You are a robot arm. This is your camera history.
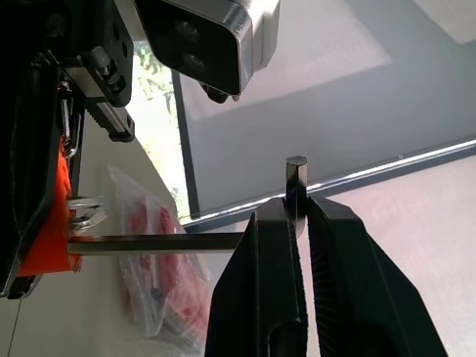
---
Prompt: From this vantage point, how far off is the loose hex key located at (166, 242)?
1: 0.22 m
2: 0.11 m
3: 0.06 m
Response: 2

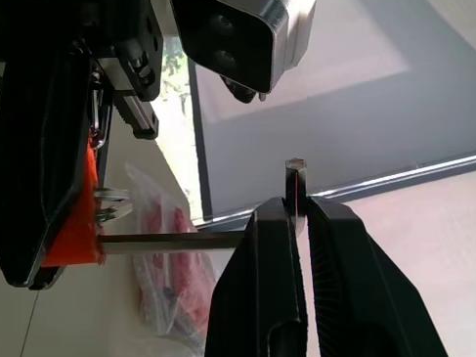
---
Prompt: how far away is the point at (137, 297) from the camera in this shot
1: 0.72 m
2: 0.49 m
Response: 2

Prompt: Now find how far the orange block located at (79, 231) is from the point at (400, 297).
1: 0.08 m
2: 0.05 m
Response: 1

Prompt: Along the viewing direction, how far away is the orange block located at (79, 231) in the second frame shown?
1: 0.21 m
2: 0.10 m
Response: 2

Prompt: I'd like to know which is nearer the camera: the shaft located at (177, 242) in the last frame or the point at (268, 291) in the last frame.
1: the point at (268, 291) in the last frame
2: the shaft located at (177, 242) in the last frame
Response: 1

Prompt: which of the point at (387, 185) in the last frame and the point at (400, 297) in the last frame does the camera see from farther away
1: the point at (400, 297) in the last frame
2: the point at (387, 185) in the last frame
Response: 2

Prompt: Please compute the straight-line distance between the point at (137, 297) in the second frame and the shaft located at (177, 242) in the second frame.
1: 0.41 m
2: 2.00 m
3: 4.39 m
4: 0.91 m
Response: 1

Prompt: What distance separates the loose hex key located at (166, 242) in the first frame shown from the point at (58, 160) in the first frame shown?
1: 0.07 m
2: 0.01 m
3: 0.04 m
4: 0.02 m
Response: 3

